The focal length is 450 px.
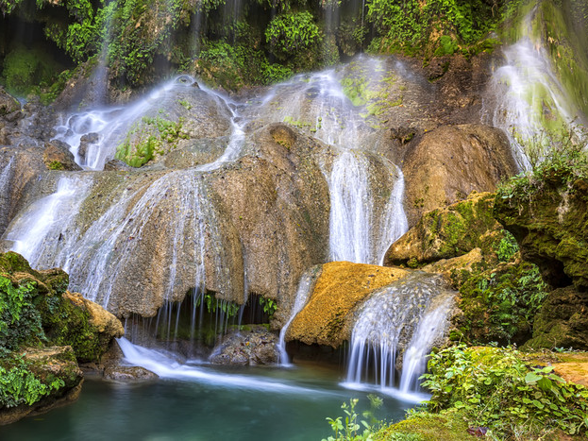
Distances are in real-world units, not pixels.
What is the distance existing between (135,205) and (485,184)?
32.1ft

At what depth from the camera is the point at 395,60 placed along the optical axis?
2145 cm

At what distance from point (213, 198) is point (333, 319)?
4026 millimetres

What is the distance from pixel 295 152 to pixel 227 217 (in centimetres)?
368

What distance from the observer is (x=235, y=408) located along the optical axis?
6756 millimetres

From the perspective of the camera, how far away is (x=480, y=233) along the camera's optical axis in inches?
405

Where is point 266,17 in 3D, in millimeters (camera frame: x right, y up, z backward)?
(-1499, 11087, -24782)

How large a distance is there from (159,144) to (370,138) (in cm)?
762

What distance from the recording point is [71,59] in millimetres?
25015

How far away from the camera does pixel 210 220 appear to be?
1036 cm

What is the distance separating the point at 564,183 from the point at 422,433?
3768 mm

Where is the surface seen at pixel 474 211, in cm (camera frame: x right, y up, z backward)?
(419, 22, -1060)

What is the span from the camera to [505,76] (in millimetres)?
17282

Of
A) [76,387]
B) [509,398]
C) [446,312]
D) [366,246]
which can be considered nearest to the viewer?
[509,398]

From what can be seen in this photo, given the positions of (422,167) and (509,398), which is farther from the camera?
(422,167)

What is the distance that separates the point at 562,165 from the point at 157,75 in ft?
65.6

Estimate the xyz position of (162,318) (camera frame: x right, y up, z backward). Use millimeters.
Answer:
(-2779, -2079, -9578)

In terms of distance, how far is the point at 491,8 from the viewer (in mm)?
22003

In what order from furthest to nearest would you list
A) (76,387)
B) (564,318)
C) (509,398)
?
(76,387)
(564,318)
(509,398)

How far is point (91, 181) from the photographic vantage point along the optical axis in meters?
12.4

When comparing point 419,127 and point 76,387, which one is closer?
point 76,387

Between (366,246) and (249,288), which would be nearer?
(249,288)

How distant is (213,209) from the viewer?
34.8ft
